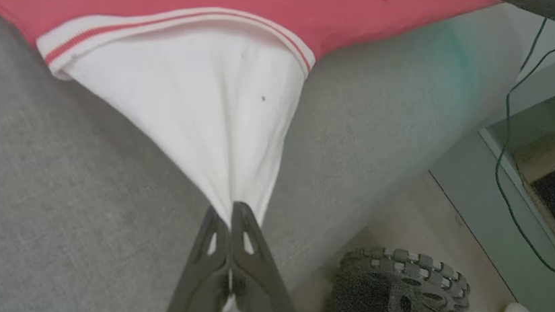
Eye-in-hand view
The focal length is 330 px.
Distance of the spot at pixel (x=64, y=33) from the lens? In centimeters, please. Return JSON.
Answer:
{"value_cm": 13.3}
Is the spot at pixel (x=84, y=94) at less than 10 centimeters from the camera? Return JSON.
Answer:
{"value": false}
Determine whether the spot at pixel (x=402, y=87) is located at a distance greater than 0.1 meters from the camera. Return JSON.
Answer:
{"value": true}
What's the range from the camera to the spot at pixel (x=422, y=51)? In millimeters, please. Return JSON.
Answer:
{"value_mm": 366}
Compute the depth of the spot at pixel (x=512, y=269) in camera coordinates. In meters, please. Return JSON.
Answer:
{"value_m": 0.845}
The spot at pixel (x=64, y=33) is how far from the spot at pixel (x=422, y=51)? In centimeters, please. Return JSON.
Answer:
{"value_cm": 33.7}
